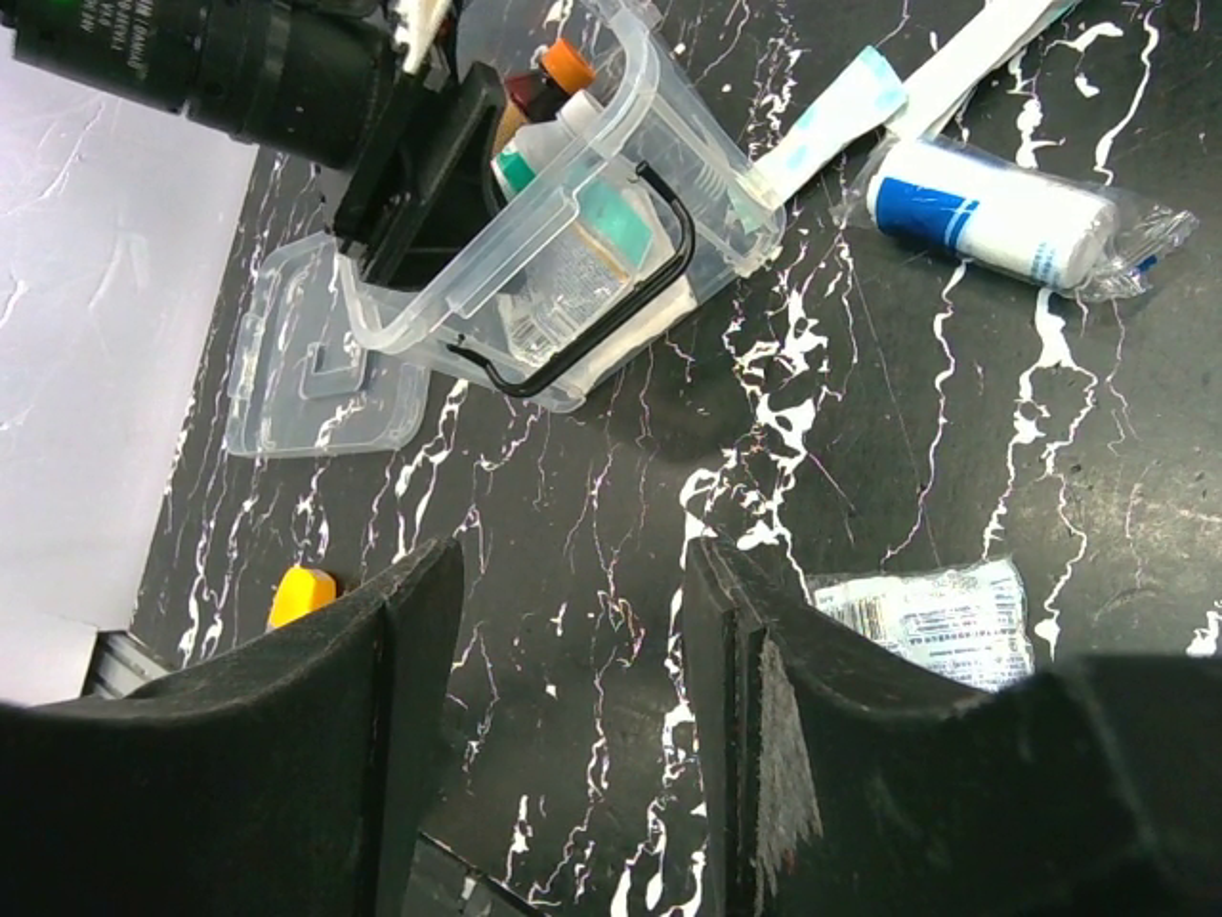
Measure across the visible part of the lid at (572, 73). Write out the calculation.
True size: about 2.9 cm
Edge pixels: (550, 47), (586, 89)
Size in pixels = sqrt((586 - 550)^2 + (89 - 47)^2) = 55 px
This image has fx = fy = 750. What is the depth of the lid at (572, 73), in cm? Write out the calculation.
Distance from the camera = focal length * true size / size in pixels = 750 * 2.9 / 55 = 39.5 cm
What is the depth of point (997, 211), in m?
0.257
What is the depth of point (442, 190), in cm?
27.9
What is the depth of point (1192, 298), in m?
0.242
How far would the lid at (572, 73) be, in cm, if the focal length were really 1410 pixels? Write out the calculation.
Distance from the camera = focal length * true size / size in pixels = 1410 * 2.9 / 55 = 74.3 cm
